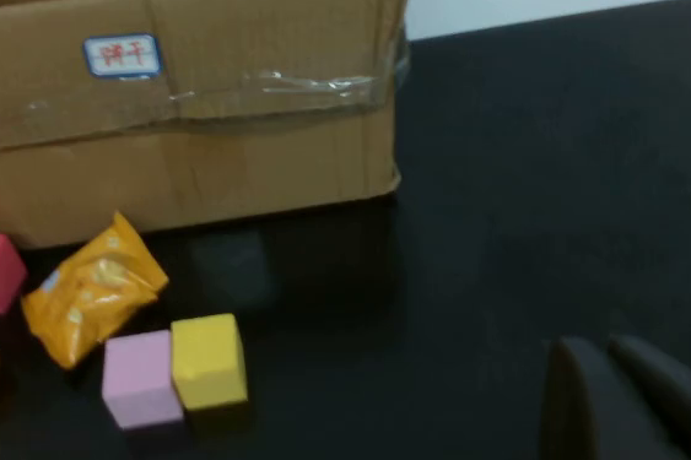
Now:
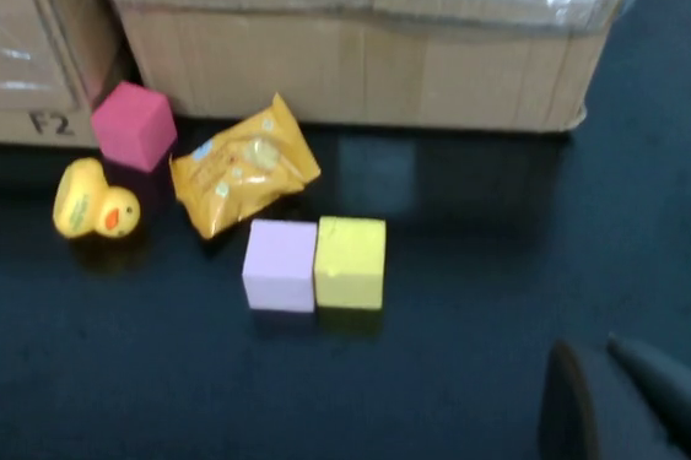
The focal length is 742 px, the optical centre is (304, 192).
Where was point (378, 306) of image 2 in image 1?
[244, 397]
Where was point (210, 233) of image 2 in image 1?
[70, 362]
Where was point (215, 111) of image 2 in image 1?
[61, 238]
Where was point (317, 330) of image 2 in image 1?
[190, 435]
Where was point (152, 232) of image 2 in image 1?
[15, 374]
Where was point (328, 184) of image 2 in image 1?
[186, 287]
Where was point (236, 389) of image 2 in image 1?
out of view
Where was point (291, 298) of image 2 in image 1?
[159, 409]
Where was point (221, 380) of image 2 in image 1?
out of view
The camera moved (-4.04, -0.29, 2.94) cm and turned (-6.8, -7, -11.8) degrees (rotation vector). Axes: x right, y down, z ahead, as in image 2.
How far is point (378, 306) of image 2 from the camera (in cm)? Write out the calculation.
In image 1: (244, 397)
Lens distortion: small
With the camera's turn undone = (244, 397) rotated by (6.8, 7, 11.8) degrees = (304, 298)
Shift in x = 304 - 378 = -74 px
Pixels from centre = 304 - 304 = 0 px
Depth = (focal length * move right - pixels from centre * move ahead) / shift = (742 * (-4.04) - 0 * 2.94) / (-74) = (-2997.68 - 0) / (-74) = -2997.68 / (-74) = 40.5 cm
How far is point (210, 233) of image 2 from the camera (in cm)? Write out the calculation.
In image 1: (70, 362)
Lens distortion: small
With the camera's turn undone = (70, 362) rotated by (6.8, 7, 11.8) degrees = (150, 228)
Shift in x = 150 - 210 = -60 px
Pixels from centre = 150 - 304 = -154 px
Depth = (focal length * move right - pixels from centre * move ahead) / shift = (742 * (-4.04) - (-154) * 2.94) / (-60) = (-2997.68 - (-452.76)) / (-60) = -2544.92 / (-60) = 42.4 cm
